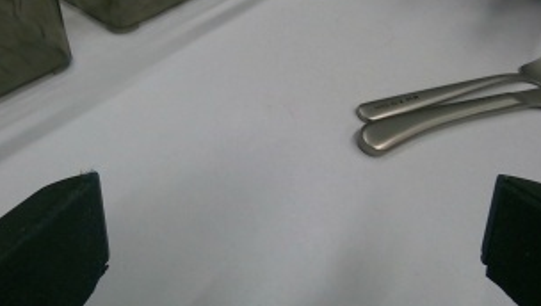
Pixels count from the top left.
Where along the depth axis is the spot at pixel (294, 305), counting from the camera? About 5in
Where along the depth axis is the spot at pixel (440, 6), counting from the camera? About 12in
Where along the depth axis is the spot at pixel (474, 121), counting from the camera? About 8in
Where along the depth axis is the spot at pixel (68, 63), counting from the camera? About 8in
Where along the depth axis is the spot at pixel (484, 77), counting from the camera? About 10in
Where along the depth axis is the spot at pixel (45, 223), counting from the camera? About 3in
